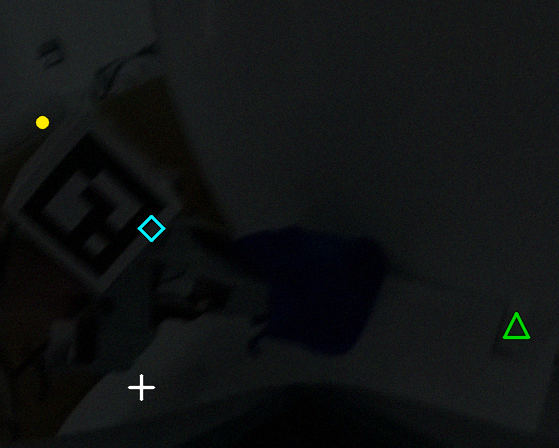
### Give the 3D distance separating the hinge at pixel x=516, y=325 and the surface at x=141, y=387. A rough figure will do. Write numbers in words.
Thirty-four centimetres.

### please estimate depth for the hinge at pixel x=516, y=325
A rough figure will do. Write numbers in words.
Seventeen centimetres.

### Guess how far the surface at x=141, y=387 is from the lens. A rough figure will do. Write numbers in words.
Twenty-nine centimetres.

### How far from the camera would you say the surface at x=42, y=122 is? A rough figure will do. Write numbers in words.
Thirty-two centimetres.

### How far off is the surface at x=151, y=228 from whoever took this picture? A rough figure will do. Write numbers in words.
Fifteen centimetres.

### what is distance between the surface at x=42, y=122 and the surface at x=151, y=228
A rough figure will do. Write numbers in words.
Thirty-one centimetres.

